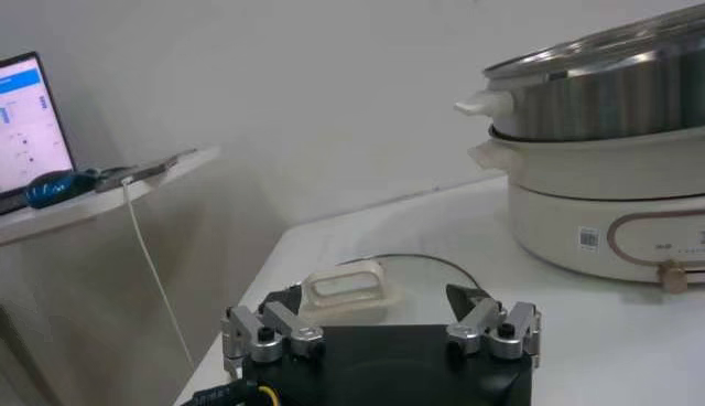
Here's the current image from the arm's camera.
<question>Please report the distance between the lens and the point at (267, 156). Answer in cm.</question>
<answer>75.6cm</answer>
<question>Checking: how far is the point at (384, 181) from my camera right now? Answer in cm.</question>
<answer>75.3cm</answer>
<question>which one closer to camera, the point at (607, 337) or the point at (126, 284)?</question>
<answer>The point at (607, 337)</answer>
